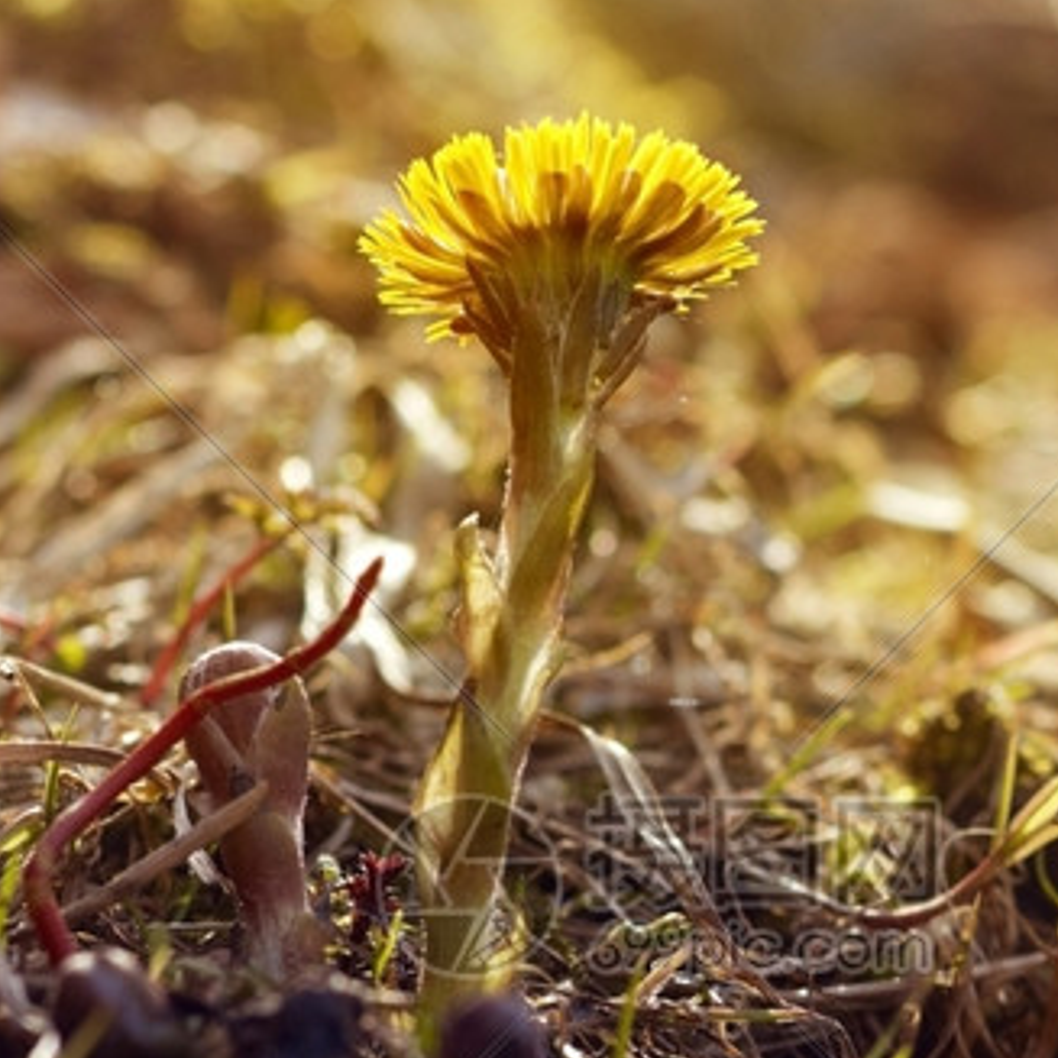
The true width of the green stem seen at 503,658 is 6 millimeters.
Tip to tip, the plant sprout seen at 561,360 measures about 66 millimeters.
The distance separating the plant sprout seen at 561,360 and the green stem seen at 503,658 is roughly 23 millimeters.
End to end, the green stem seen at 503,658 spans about 53 millimeters.
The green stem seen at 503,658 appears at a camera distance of 210 millimeters.
